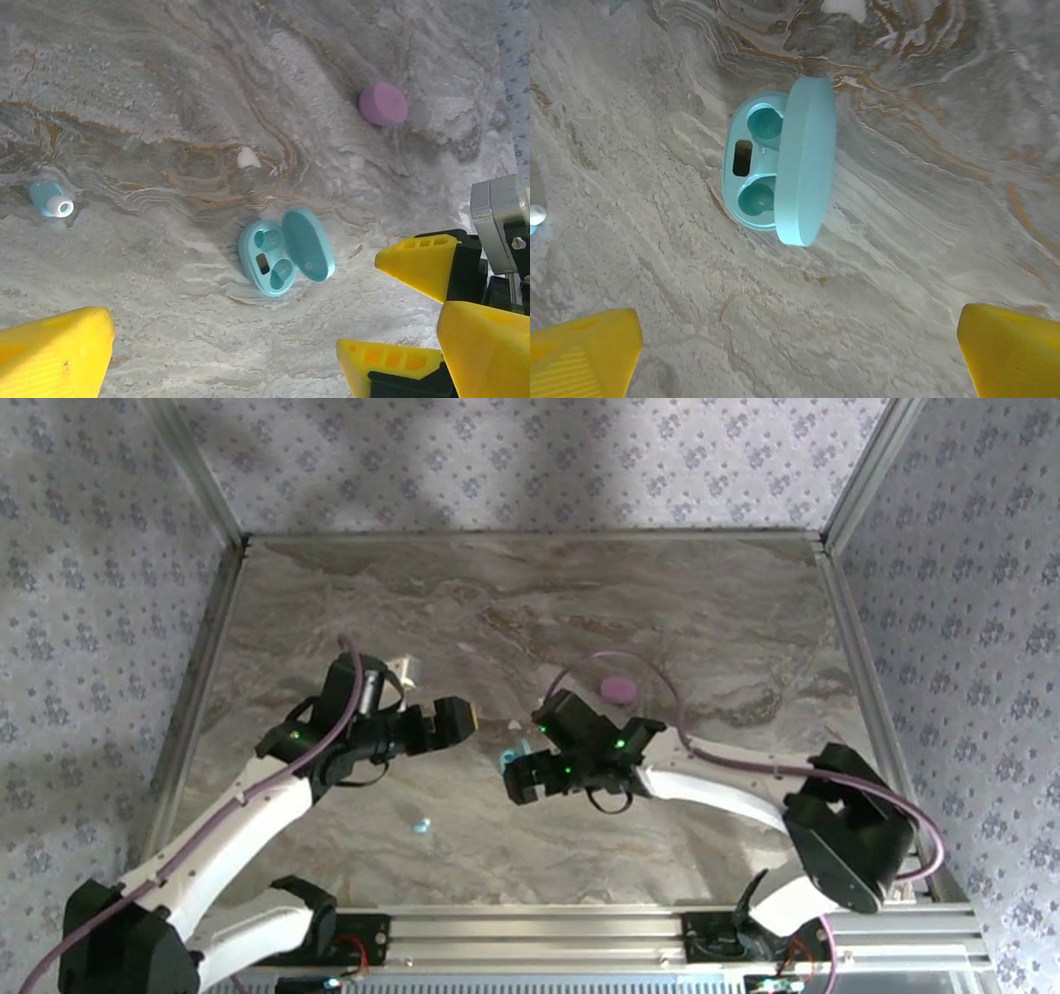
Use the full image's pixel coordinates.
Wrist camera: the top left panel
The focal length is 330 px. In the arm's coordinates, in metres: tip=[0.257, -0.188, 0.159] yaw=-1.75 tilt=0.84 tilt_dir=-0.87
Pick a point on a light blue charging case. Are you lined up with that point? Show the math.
Light blue charging case: at (266, 258)
Where the gripper would land if lowered vertically: (145, 284)
Error right in the picture ≈ 0.083 m
Error up in the picture ≈ 0.016 m
Picture right, in the arm's axes = (cos(yaw), sin(yaw)) = (cos(-1.75), sin(-1.75)) = (-0.178, -0.984)
Picture up, in the arm's axes = (-sin(yaw), cos(yaw)) = (0.984, -0.178)
Move = error right × picture right + error up × picture up = 0.083 × (-0.178, -0.984) + 0.016 × (0.984, -0.178) = (0.001, -0.085) m
New position = tip + move = (0.257, -0.188) + (0.001, -0.085) = (0.258, -0.273) m
Distance to move = √(0.001² + (-0.085)²) = 0.085 m
Lined up (within 0.02 m)? 0.085 ≥ 0.02, so no
